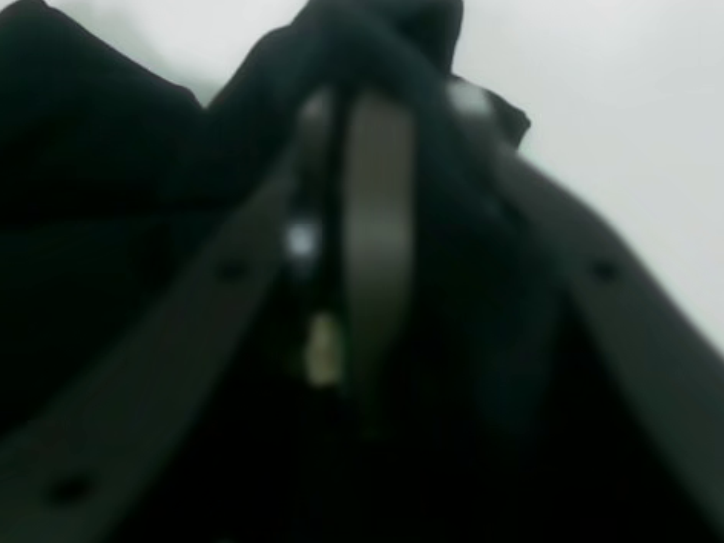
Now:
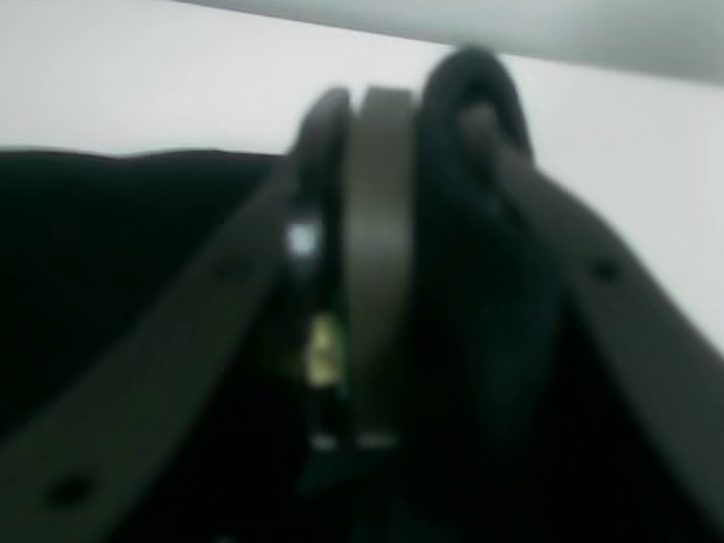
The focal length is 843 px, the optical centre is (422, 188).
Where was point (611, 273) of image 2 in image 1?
on the gripper
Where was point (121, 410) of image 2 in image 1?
on the gripper
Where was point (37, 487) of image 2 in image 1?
on the gripper
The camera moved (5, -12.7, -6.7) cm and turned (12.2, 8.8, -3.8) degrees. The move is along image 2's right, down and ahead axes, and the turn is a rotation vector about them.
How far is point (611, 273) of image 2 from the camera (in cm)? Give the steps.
Same point in image 1: it moves with the camera, so can't triangulate
Estimated depth: about 8.6 cm
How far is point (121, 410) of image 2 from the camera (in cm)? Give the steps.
Same point in image 1: it moves with the camera, so can't triangulate
Estimated depth: about 6.6 cm
